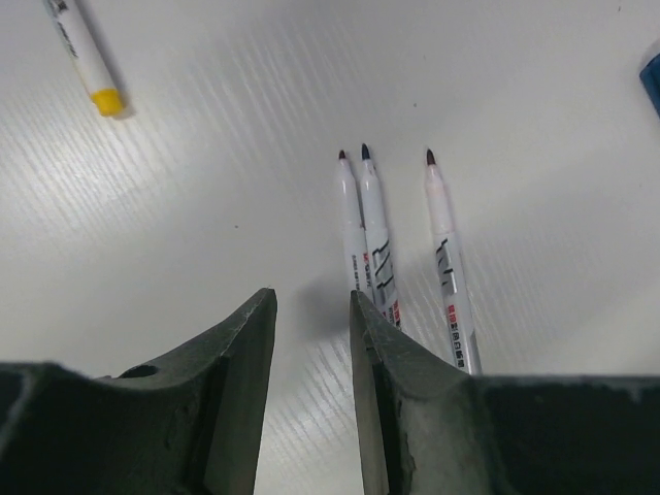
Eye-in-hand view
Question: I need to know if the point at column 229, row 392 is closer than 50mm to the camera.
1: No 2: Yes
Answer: 1: No

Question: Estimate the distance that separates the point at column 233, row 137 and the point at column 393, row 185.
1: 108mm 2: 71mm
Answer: 2: 71mm

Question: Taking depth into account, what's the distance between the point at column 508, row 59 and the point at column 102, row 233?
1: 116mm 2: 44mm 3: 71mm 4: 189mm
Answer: 4: 189mm

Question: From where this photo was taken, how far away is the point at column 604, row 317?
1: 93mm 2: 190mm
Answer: 2: 190mm

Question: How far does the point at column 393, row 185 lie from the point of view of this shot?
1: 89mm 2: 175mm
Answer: 2: 175mm

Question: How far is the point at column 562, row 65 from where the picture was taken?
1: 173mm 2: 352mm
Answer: 1: 173mm

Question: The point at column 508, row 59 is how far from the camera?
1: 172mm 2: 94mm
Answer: 1: 172mm

